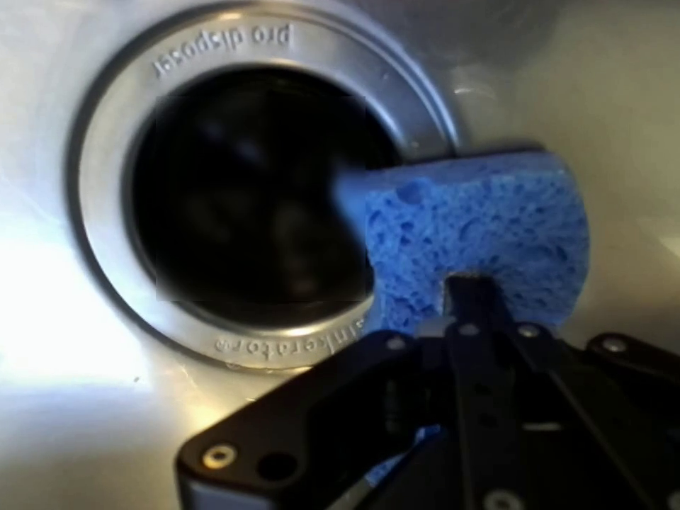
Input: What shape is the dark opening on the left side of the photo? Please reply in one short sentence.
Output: The dark opening is round.
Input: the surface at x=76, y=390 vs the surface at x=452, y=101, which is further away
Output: surface at x=76, y=390
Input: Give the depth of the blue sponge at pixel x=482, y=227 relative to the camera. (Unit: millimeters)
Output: 151
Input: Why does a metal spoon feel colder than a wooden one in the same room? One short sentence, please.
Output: Metal conducts heat away from your hand faster than wood does.
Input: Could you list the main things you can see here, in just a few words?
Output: Sponge, sink drain, metal sink, black gripper
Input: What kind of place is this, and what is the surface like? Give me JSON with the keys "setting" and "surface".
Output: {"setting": "sink", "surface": "shiny silver metal"}
